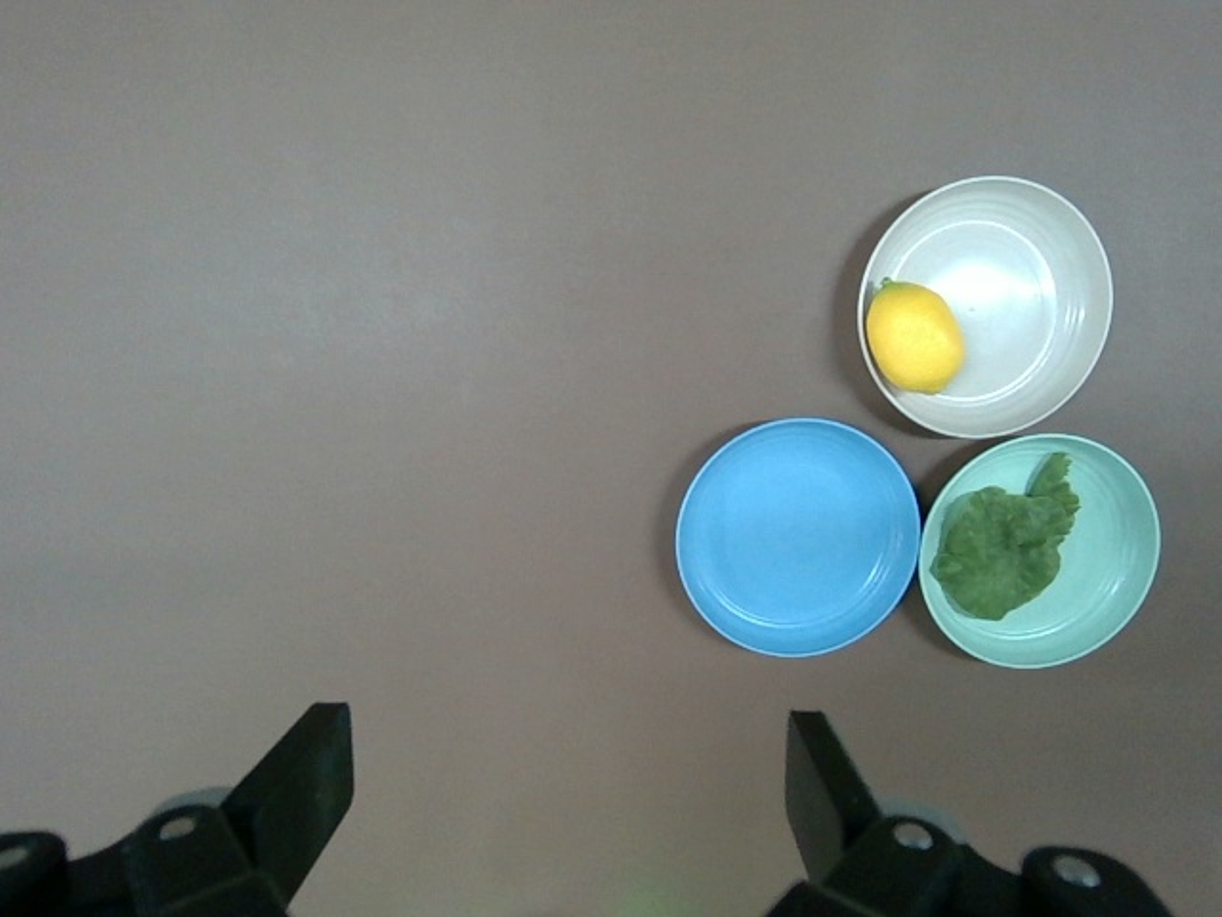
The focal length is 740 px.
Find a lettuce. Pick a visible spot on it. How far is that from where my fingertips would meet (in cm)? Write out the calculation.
Where the fingertips would meet: at (570, 746), depth ≈ 16.4 cm
Lettuce: at (1003, 547), depth ≈ 59.9 cm
Forward = object depth - fingertip depth = 59.9 - 16.4 = 43.5 cm
Right of the fingertips ≈ 32.5 cm
Down from the fingertips ≈ 0.3 cm
Distance = √(forward² + right² + down²) = √(43.5² + 32.5² + 0.3²) = 54.3 cm
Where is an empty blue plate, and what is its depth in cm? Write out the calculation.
Position in the image: (799, 535)
Edges: (676, 537), (919, 537)
Apparent size = 919 - 676 = 243 px
Physical size ≈ 19.4 cm
Depth = focal length × physical size / apparent size = 740 × 19.4 / 243 = 59.1 cm
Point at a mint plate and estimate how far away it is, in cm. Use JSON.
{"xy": [1108, 600], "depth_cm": 60.1}
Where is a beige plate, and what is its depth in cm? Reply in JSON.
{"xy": [1030, 268], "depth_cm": 57.5}
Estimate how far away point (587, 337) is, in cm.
59.0
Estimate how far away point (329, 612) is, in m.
0.625
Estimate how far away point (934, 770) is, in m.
0.650
